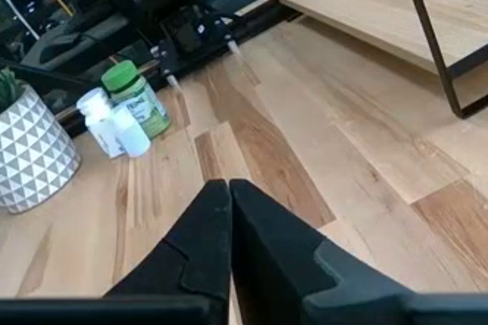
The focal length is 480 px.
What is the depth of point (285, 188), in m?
0.384
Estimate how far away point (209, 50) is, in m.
0.725
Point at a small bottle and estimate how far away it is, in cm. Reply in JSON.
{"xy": [93, 106], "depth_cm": 59.4}
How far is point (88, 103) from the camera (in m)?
0.596
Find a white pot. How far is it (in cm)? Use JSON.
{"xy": [18, 155], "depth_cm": 58.8}
